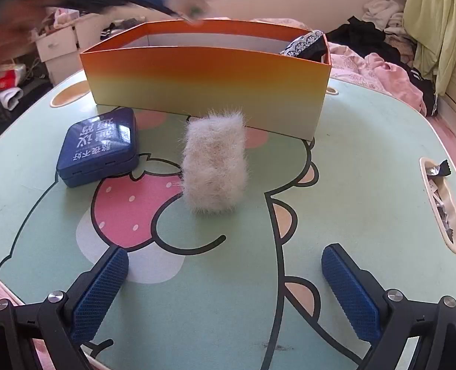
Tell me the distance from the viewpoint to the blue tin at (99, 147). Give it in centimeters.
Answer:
15.3 centimeters, roughly.
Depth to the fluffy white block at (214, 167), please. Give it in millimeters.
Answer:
Maybe 124 millimeters.
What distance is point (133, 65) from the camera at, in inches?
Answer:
The camera is 7.1 inches from point (133, 65).
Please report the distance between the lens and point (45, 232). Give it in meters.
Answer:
Looks like 0.134 meters.
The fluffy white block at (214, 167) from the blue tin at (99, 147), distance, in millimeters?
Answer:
~98 millimeters
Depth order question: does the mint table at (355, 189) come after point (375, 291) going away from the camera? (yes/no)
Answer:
yes
